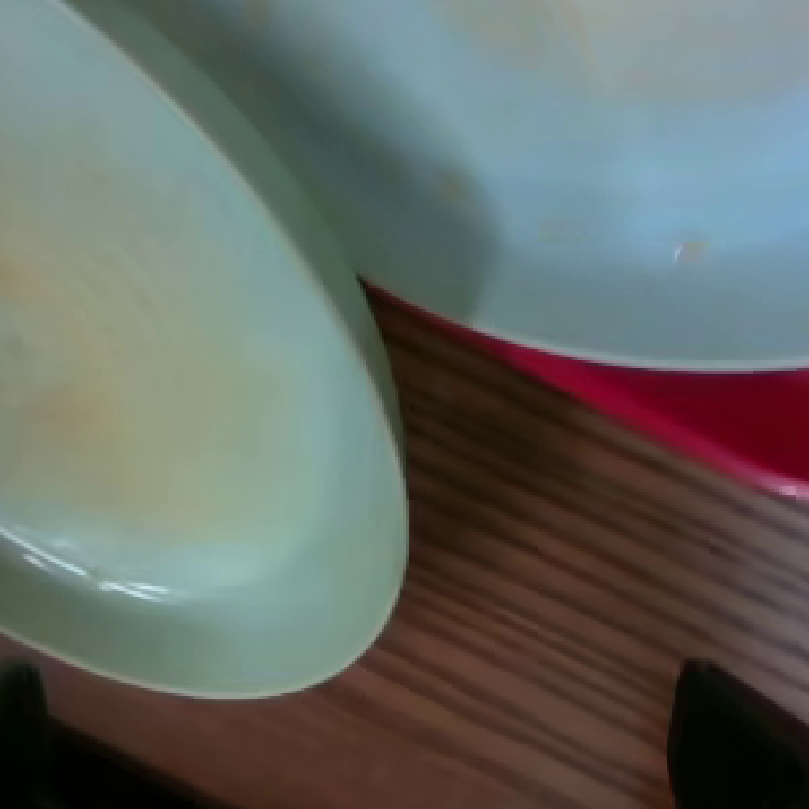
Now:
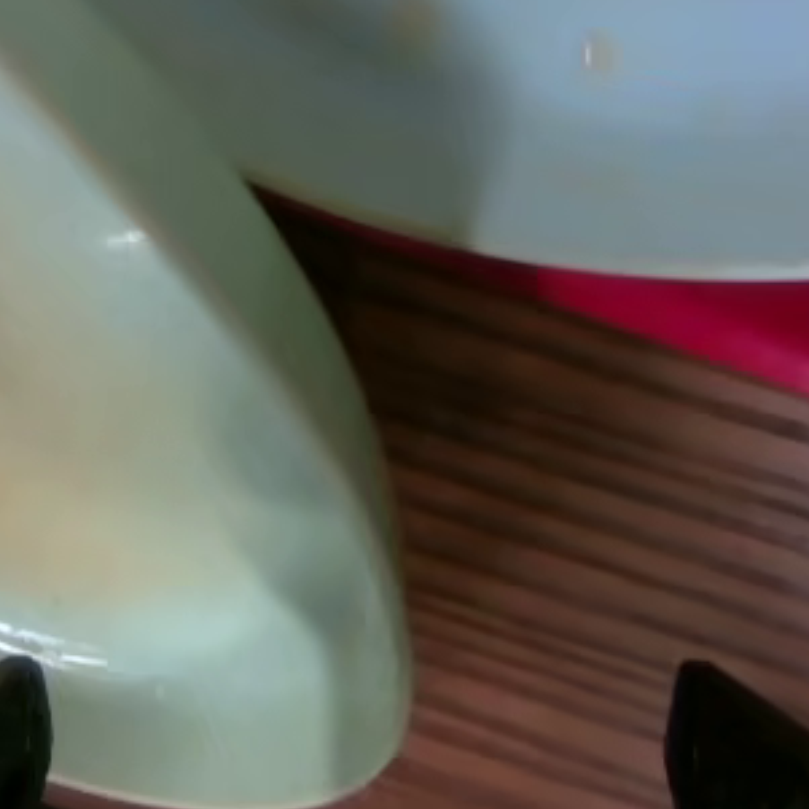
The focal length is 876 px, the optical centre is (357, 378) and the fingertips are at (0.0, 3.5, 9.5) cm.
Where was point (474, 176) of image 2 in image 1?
[478, 284]
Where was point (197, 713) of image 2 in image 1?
[222, 626]
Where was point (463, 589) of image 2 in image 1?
[429, 558]
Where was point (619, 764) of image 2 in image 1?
[524, 710]
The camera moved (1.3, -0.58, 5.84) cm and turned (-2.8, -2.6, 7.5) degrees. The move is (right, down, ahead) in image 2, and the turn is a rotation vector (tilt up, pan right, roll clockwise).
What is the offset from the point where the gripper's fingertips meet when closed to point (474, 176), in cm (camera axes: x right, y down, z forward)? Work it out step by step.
Match in image 1: (478, 284)
Lens distortion: small
Corrected for the turn = (478, 284) rotated by (2.8, 2.6, -7.5) degrees = (503, 222)
Parallax in y = 222 - 176 = 46 px
Pixels from centre = 222 - 378 = -156 px
Depth = (focal length * move down - pixels from centre * move ahead) / parallax = (876 * (-0.58) - (-156) * 5.84) / 46 = (-508.08 - (-911.04)) / 46 = 402.96 / 46 = 8.8 cm
Right of the camera = (x - centre x) * depth / focal length = (474 - 357) * 8.8 / 876 = 1.2 cm
Down from the camera = (y - centre y) * depth / focal length = (176 - 378) * 8.8 / 876 = -2.0 cm
Offset = (right, down, depth) - fingertips = (1.2, -2.0, 8.8) - (0.0, 3.5, 9.5) = (1.2, -5.5, -0.7) cm
Is that point where the fingertips would close? no
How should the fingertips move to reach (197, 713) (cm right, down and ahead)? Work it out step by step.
Match in image 1: (222, 626)
Lens distortion: small
Corrected for the turn = (222, 626) rotated by (2.8, 2.6, -7.5) degrees = (294, 592)
Parallax in y = 592 - 713 = -121 px
Pixels from centre = 592 - 378 = 214 px
Depth = (focal length * move down - pixels from centre * move ahead) / parallax = (876 * (-0.58) - 214 * 5.84) / (-121) = (-508.08 - 1249.76) / (-121) = -1757.84 / (-121) = 14.5 cm
Right of the camera = (x - centre x) * depth / focal length = (197 - 357) * 14.5 / 876 = -2.6 cm
Down from the camera = (y - centre y) * depth / focal length = (713 - 378) * 14.5 / 876 = 5.5 cm
Offset = (right, down, depth) - fingertips = (-2.6, 5.5, 14.5) - (0.0, 3.5, 9.5) = (-2.6, 2.0, 5.0) cm
Is that point where the fingertips would close? no
